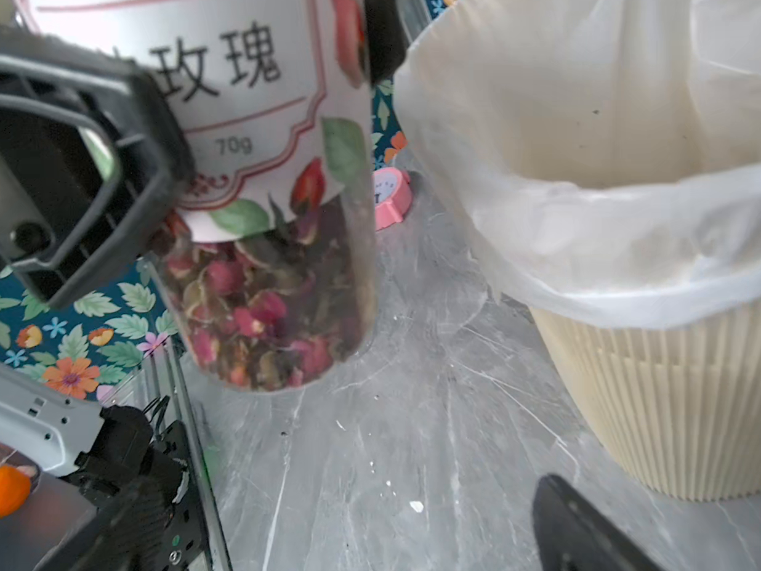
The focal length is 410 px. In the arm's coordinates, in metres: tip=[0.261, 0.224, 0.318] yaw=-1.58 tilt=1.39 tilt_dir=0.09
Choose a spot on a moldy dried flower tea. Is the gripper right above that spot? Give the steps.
Moldy dried flower tea: at (261, 313)
Where the gripper would land: below the image
Gap right in the image: about -0.003 m
Gap up in the image: about 0.029 m
Image right, in the arm's axes = (cos(yaw), sin(yaw)) = (cos(-1.58), sin(-1.58)) = (-0.009, -1.000)
Image up, in the arm's axes = (-sin(yaw), cos(yaw)) = (1.000, -0.009)
Move = gap right * image right + gap up * image up = -0.003 * (-0.009, -1.000) + 0.029 * (1.000, -0.009) = (0.029, 0.003) m
Goal = tip + move = (0.261, 0.224) + (0.029, 0.003) = (0.290, 0.227) m
Distance to move = sqrt(0.029^2 + 0.003^2) = 0.029 m
Lined up (within 0.02 m)? 0.029 >= 0.02, so no
